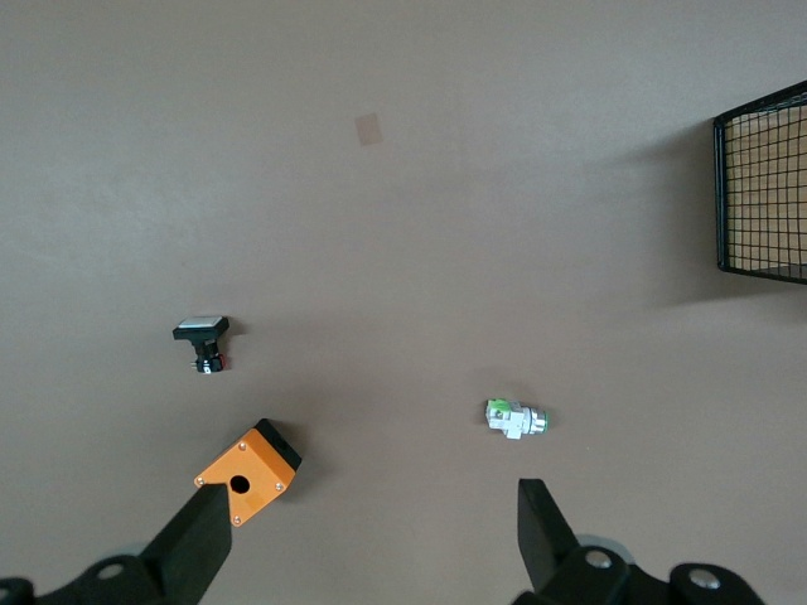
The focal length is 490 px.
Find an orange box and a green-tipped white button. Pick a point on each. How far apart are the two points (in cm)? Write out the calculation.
Orange box: at (249, 472), depth ≈ 51.6 cm
Green-tipped white button: at (517, 417), depth ≈ 52.0 cm
Offset across the image ≈ 29.1 cm
Depth offset = 52.0 − 51.6 = 0.4 cm
Distance = √(offset across the image² + depth offset²) = √(29.1² + 0.4²) = 29.1 cm
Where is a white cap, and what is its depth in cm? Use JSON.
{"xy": [202, 339], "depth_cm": 52.6}
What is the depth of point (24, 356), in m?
0.576
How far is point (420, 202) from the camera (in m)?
0.517
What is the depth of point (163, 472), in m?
0.595
